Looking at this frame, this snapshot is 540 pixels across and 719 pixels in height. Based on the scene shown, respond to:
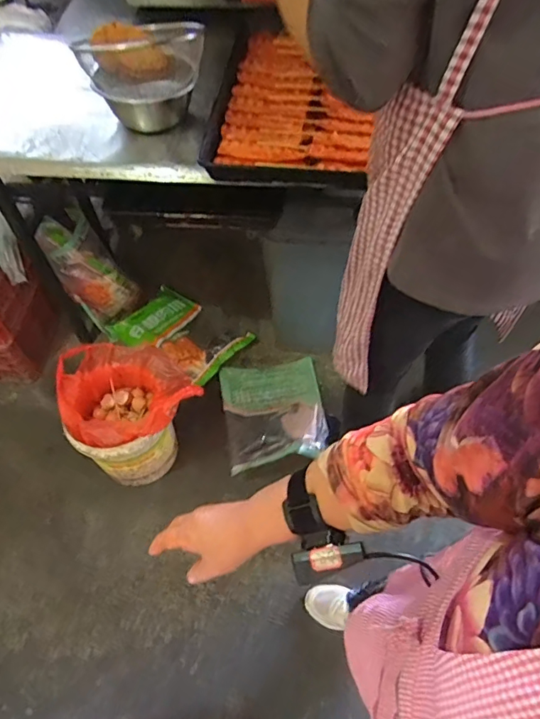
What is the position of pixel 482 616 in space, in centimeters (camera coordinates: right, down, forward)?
(10.4, 12.7, 22.7)

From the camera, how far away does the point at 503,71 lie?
46.6cm

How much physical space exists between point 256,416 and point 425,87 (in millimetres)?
1024

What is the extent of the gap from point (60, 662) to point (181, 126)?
1269mm

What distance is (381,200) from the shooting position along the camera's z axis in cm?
64.1

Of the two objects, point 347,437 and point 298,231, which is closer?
point 347,437

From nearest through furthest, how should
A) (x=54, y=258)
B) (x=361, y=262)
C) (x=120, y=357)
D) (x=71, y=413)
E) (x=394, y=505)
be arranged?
(x=394, y=505), (x=361, y=262), (x=71, y=413), (x=120, y=357), (x=54, y=258)

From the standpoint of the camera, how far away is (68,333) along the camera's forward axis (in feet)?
5.397

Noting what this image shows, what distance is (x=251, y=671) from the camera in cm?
109.6

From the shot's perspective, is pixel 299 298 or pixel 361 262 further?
pixel 299 298

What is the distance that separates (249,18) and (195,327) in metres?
0.897

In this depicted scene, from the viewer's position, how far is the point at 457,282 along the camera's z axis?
0.660m

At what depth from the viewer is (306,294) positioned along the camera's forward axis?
1.491m

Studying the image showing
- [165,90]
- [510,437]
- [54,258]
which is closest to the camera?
[510,437]

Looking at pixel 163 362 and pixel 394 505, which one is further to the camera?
pixel 163 362

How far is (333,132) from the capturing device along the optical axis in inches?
41.28

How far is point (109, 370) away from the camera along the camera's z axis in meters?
1.306

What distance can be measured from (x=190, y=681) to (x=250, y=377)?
2.792 ft

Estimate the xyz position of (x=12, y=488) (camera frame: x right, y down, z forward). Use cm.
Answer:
(-72.8, 37.1, 135.7)

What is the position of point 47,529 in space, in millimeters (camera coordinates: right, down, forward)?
(-608, 470, 1297)

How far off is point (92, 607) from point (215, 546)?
893 millimetres

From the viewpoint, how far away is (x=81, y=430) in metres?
1.148

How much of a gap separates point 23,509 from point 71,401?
38.3 centimetres
